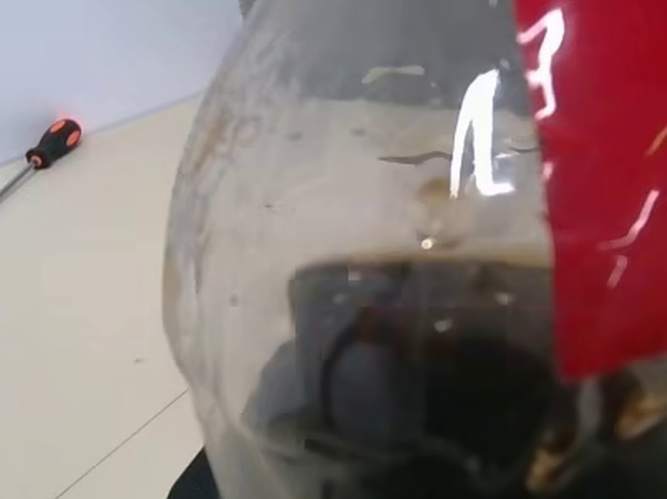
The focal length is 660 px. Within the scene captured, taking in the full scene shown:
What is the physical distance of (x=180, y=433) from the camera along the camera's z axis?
0.280 metres

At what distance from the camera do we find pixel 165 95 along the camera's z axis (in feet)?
2.541

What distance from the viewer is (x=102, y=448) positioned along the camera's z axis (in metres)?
0.278

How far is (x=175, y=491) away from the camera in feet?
0.243

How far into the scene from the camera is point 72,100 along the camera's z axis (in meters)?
0.678

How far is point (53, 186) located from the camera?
0.564 m

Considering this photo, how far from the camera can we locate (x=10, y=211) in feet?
1.718
